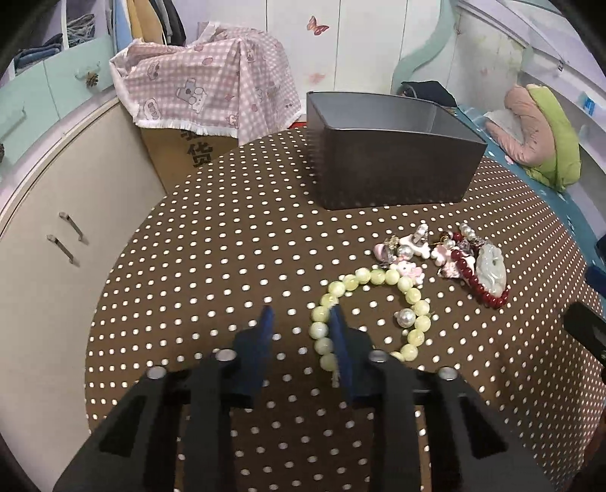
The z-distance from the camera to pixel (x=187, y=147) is 28 inches.
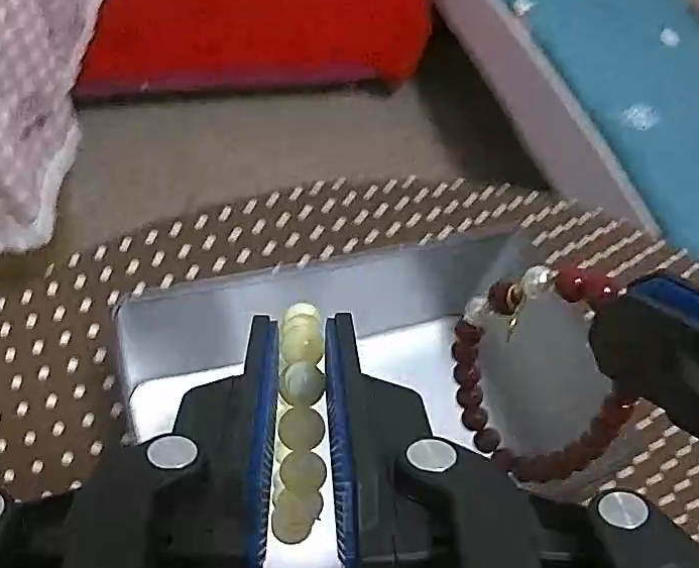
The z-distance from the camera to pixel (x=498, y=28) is 42 inches.
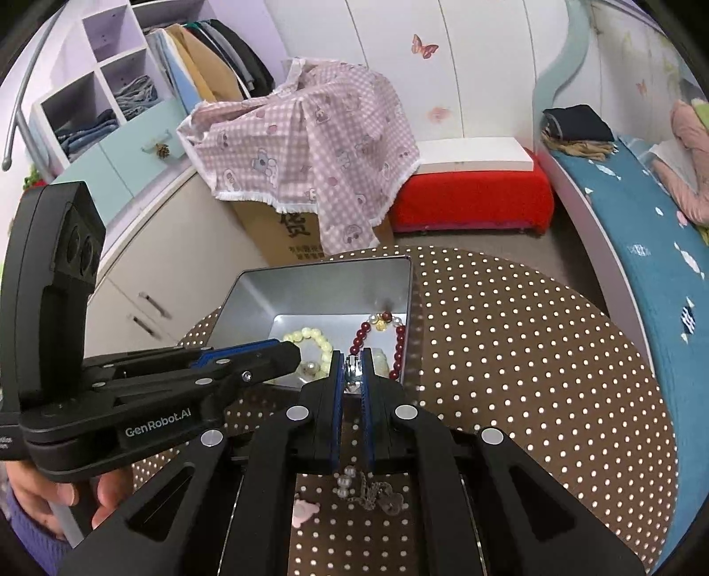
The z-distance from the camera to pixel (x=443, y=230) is 51 inches.
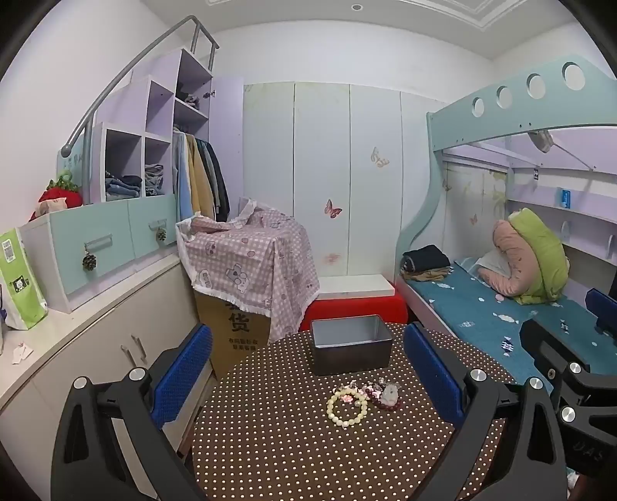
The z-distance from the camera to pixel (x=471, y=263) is 63 inches.
